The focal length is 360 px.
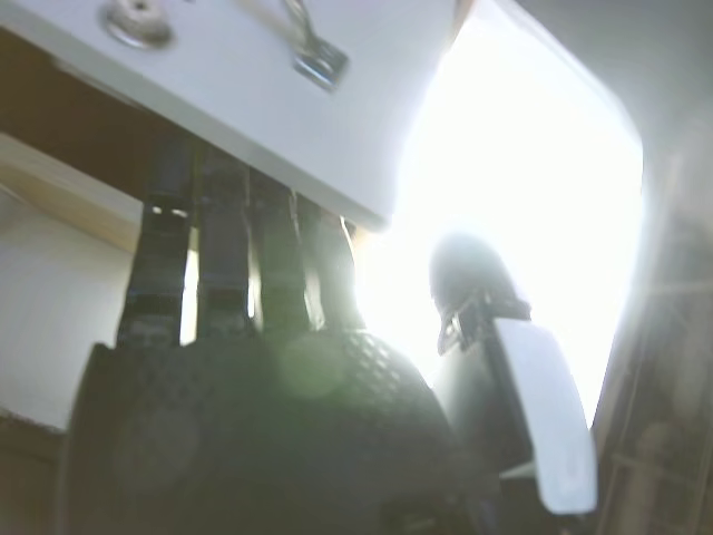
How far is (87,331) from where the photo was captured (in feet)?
1.017

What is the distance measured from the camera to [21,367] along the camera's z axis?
0.293 m

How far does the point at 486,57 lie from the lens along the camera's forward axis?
490mm

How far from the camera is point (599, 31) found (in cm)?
53.8

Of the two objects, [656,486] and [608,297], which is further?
[656,486]

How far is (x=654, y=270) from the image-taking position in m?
1.710

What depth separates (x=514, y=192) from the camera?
49.6 centimetres

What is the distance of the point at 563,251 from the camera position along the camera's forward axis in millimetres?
520

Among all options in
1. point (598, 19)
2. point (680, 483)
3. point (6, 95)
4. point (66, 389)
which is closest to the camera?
point (6, 95)

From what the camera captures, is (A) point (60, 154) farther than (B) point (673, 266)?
No

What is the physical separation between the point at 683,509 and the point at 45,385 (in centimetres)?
219.8

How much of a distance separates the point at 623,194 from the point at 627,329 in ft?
4.947

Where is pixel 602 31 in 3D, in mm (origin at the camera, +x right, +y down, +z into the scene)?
(391, -411, 537)

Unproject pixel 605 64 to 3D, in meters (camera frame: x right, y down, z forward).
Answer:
(0.419, -0.379, 0.572)

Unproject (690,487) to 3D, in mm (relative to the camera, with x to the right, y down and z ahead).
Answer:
(1430, 862, 1424)

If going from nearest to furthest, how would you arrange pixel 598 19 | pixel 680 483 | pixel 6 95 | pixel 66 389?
pixel 6 95 < pixel 66 389 < pixel 598 19 < pixel 680 483

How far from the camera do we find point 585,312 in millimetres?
528

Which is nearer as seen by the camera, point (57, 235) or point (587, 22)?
point (57, 235)

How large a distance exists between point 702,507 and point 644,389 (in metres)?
0.510

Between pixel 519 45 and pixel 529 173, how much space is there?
7.67 inches

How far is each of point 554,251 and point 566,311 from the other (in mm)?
91

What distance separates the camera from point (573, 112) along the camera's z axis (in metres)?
0.536

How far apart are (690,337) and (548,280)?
1.611 m
